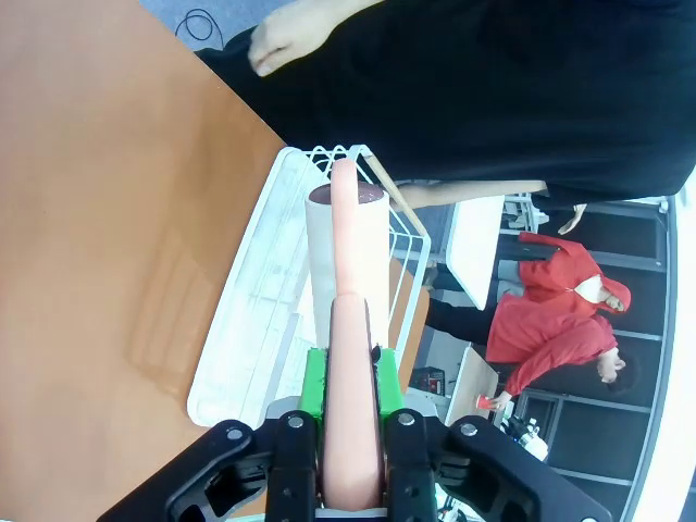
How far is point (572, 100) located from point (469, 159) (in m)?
0.199

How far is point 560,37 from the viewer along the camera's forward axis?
1.254 ft

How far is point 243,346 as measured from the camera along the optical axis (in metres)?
0.538

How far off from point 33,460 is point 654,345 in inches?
202.22

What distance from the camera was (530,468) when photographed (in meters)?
0.082

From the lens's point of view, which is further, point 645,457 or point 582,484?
point 582,484

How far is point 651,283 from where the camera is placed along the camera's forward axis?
377.0 centimetres

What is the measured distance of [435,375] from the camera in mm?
2336

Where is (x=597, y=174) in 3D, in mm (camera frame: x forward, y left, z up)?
(500, -381, 140)

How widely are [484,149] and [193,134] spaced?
1.372ft

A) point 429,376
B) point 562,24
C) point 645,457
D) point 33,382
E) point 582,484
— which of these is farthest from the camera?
point 582,484

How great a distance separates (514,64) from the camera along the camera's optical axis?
1.444ft

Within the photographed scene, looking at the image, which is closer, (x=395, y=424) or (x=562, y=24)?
(x=395, y=424)

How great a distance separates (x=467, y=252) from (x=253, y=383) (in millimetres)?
921

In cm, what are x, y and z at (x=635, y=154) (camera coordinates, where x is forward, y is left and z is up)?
(43.0, -40.6, 15.7)

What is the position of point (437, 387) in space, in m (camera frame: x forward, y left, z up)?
(2.281, -0.560, -0.733)

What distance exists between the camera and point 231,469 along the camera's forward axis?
0.299 feet

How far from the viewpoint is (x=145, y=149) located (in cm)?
38.5

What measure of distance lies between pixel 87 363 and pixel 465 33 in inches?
24.23

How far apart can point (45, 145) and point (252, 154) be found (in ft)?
0.940

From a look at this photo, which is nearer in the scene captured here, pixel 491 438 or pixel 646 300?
pixel 491 438

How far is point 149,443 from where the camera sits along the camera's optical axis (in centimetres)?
41.6

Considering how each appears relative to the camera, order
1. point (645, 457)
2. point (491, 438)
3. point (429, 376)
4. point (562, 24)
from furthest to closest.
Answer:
1. point (645, 457)
2. point (429, 376)
3. point (562, 24)
4. point (491, 438)
